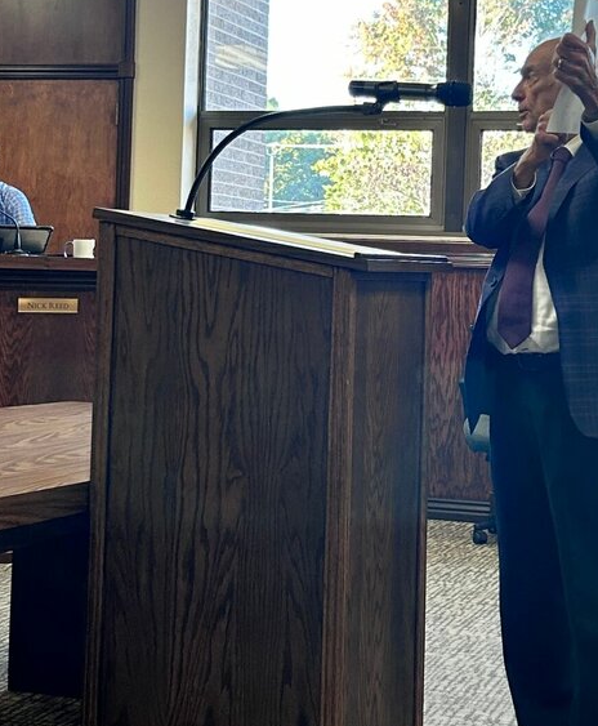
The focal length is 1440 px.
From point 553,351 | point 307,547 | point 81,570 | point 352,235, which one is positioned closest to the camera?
point 307,547

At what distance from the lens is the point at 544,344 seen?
102 inches

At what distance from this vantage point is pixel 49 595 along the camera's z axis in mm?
3271

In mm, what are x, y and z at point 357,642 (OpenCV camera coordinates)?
(87, 414, 2119)

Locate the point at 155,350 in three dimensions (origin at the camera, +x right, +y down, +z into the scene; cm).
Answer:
(-21, -2, 212)

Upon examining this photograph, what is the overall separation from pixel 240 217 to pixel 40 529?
17.6ft

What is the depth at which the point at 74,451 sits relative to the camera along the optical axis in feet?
8.34

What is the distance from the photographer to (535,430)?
103 inches

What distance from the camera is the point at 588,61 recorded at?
2.38m

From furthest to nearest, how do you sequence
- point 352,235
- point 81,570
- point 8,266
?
point 352,235
point 8,266
point 81,570

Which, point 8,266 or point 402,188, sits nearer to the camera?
point 8,266

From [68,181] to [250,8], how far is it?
4.34 feet

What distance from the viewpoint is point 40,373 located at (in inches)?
194

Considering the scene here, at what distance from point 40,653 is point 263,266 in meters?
1.60

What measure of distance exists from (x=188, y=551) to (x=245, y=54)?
5898 millimetres

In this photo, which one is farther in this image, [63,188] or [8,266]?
[63,188]

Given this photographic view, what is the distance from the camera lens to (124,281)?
7.04 ft

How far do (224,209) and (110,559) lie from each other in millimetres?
5555

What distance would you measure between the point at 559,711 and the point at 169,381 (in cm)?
111

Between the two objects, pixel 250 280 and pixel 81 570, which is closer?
pixel 250 280

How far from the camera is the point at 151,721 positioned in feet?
6.92

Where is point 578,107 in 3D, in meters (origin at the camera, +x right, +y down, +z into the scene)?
(0.47, -0.43, 2.44)

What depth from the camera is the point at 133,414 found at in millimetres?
2128
